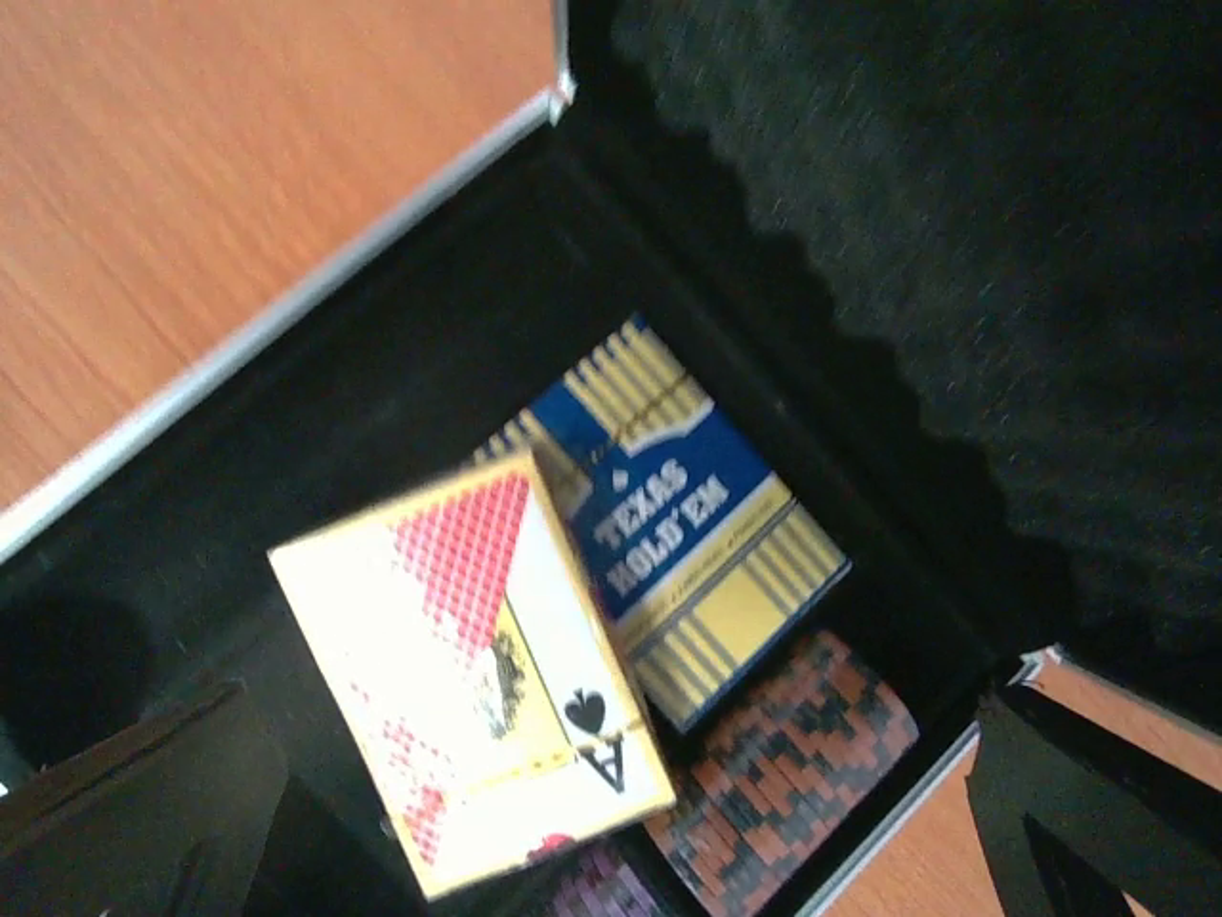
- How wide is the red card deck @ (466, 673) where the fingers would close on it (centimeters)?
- 6.2 cm or so.
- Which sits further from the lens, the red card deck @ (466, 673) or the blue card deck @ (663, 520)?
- The blue card deck, by depth.
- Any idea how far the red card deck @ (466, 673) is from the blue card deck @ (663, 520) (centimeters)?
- Estimated: 6.4 cm.
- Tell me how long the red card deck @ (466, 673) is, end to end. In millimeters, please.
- Roughly 89 mm at its longest.
